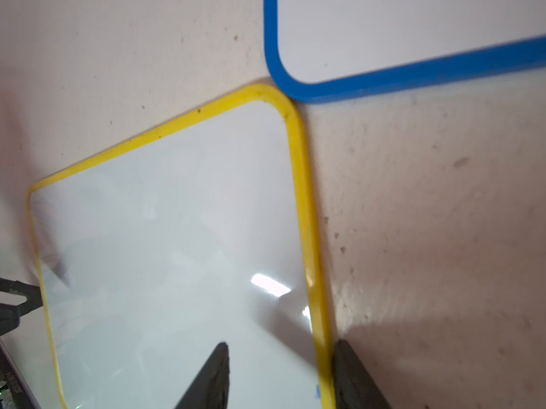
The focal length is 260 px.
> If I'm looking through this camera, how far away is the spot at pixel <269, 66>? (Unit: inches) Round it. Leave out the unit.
4
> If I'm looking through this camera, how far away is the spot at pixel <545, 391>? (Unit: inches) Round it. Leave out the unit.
3
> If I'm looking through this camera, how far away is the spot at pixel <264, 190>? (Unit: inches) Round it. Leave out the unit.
4
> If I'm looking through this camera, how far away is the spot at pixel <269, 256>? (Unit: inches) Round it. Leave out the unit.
4
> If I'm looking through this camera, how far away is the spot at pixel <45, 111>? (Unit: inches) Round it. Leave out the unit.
9
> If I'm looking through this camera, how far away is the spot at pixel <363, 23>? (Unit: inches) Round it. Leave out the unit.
3
